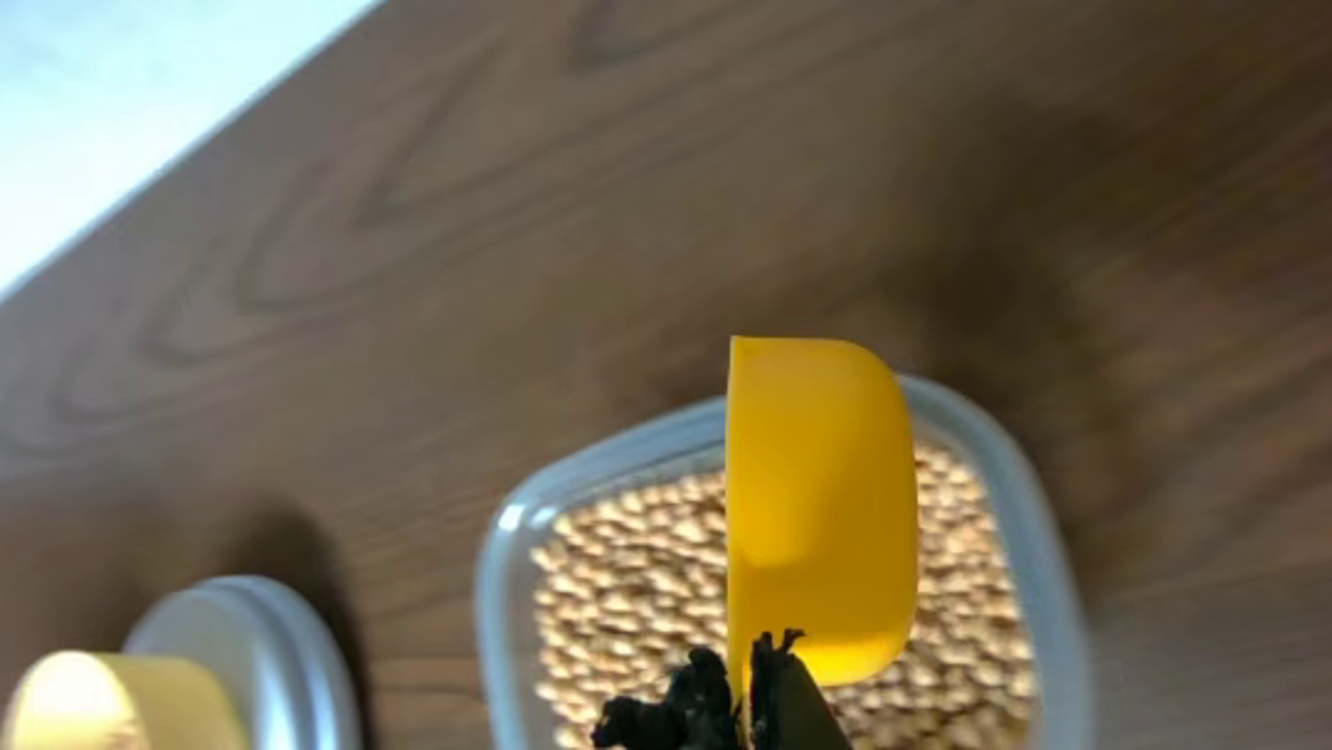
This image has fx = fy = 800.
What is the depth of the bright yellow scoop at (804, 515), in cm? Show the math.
True size ≈ 2.9 cm
Edges: (729, 516), (916, 514)
Apparent size = √((916 - 729)² + (516 - 514)²) = 187 px
Depth = focal length · true size / apparent size = 800 · 2.9 / 187 = 12.4 cm
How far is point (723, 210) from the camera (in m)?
0.296
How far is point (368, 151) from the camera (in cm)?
39.4
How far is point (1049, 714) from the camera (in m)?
0.166
